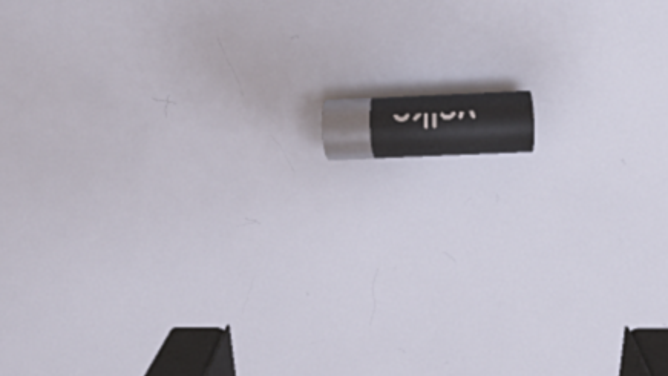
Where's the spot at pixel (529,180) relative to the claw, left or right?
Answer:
right
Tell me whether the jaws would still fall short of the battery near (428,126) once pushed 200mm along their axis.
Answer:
no
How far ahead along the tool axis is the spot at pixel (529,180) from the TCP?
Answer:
about 11.7cm
